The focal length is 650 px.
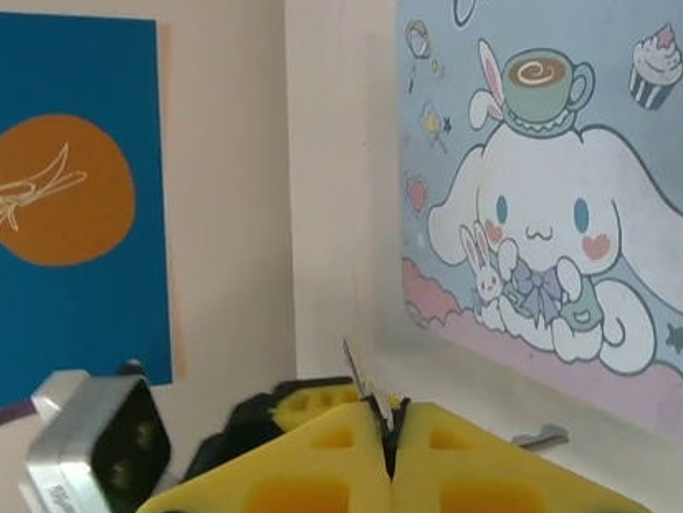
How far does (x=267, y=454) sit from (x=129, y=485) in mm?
179

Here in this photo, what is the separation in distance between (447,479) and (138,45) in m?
0.744

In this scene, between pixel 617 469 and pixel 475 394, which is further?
pixel 475 394

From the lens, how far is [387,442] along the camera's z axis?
80 millimetres

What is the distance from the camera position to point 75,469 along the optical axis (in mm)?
216

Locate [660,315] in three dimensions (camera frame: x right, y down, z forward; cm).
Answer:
(6.6, 1.2, 13.1)

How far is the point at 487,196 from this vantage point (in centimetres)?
19.1

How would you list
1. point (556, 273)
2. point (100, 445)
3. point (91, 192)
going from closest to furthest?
point (556, 273)
point (100, 445)
point (91, 192)

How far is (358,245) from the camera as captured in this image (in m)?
0.521

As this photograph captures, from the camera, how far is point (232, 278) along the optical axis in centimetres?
78.2

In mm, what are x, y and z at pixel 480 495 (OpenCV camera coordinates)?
(16, 26, 73)

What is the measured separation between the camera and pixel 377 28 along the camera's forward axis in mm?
450

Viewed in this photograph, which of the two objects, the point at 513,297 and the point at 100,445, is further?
the point at 100,445

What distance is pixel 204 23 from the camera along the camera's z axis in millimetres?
745

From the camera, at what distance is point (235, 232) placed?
778 mm

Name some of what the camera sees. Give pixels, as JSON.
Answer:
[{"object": "key", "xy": [353, 361]}]

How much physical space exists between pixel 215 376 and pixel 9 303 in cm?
23.6

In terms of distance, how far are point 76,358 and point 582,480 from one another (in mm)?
742
